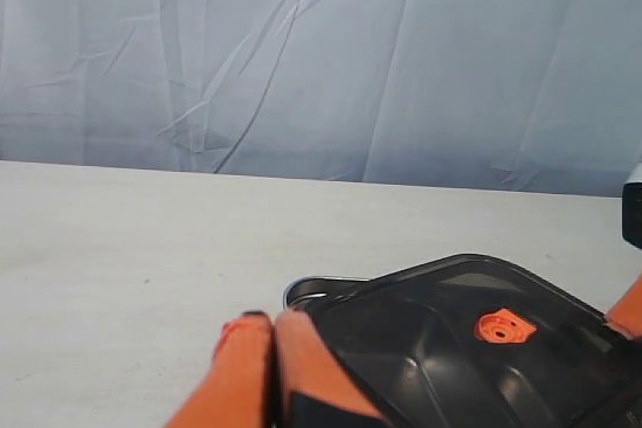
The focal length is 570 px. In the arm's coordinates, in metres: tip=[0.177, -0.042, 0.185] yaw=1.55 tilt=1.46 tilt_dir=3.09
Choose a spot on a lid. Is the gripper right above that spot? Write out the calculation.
Lid: pixel (467, 380)
Where the gripper would land: below the picture
Error right in the picture ≈ 0.178 m
Error up in the picture ≈ 0.206 m
Picture right, in the arm's axes = (cos(yaw), sin(yaw)) = (cos(1.55), sin(1.55)) = (0.021, 1.000)
Picture up, in the arm's axes = (-sin(yaw), cos(yaw)) = (-1.000, 0.021)
Move = error right × picture right + error up × picture up = 0.178 × (0.021, 1.000) + 0.206 × (-1.000, 0.021) = (-0.202, 0.182) m
Target = tip + move = (0.177, -0.042) + (-0.202, 0.182) = (-0.025, 0.140) m
Length of the move = √((-0.202)² + 0.182²) = 0.272 m
Lined up (within 0.02 m)? 0.272 ≥ 0.02, so no
